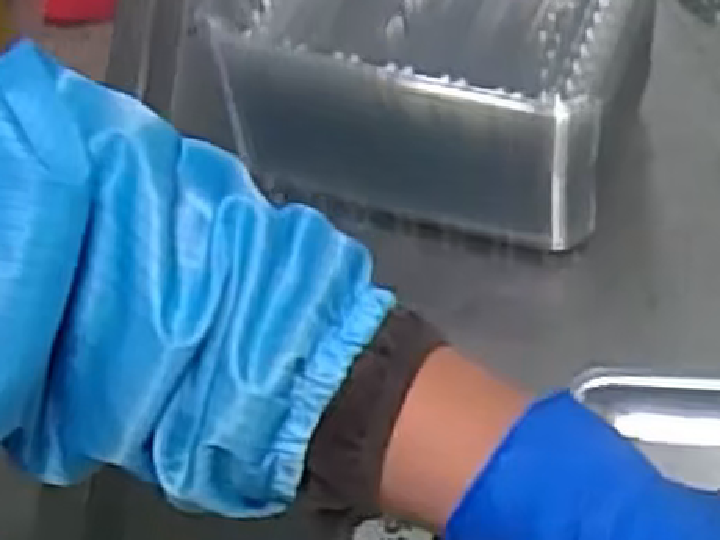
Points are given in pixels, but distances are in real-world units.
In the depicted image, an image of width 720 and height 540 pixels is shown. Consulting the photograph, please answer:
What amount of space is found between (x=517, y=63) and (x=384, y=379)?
0.234m

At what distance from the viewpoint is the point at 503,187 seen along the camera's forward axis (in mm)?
596

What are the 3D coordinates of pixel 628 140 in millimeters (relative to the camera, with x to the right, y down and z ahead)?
(153, -74, 696)

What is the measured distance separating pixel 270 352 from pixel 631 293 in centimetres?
29.9

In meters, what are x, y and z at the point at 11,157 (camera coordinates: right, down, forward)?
(-0.094, -0.031, 0.349)

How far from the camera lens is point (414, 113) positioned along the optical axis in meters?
0.571

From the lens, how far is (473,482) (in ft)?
1.272

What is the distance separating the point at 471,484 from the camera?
0.388 m

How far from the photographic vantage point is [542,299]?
0.641 meters

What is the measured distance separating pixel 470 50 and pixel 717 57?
0.200m

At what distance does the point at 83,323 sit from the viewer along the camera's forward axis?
39.2 cm

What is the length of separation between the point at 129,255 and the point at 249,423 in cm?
6.1

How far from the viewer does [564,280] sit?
25.23 inches

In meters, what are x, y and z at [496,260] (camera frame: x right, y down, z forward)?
(0.071, -0.005, 0.642)

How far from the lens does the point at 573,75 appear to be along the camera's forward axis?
1.899ft

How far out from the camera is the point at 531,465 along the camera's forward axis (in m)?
0.385

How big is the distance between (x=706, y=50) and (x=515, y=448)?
0.403 m
